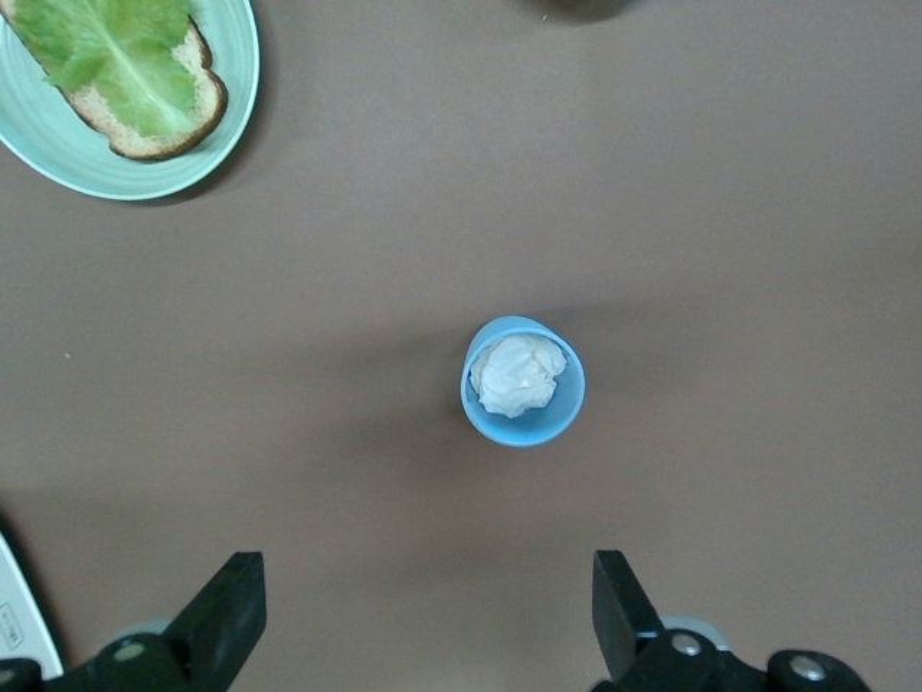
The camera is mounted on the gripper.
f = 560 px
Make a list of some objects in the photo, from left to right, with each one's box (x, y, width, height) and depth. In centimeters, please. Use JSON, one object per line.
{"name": "bread slice", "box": [0, 0, 228, 161], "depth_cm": 37.6}
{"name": "light green plate", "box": [0, 0, 259, 200], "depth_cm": 38.8}
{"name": "green lettuce leaf", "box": [13, 0, 183, 137], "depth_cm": 35.6}
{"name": "blue cup", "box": [461, 316, 124, 131], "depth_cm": 38.3}
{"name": "crumpled white paper", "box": [471, 334, 95, 84], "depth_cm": 39.6}

